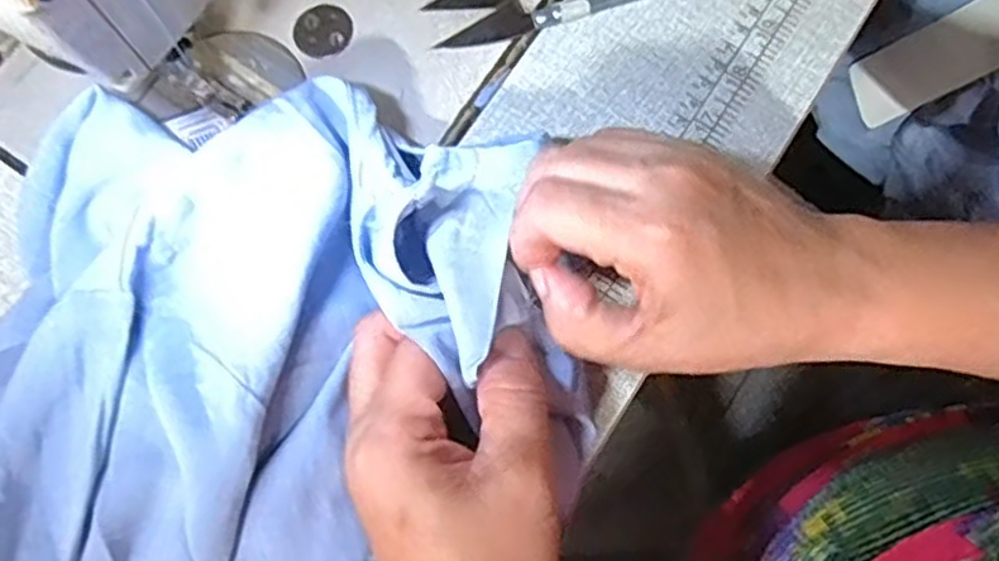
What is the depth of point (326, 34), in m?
0.336
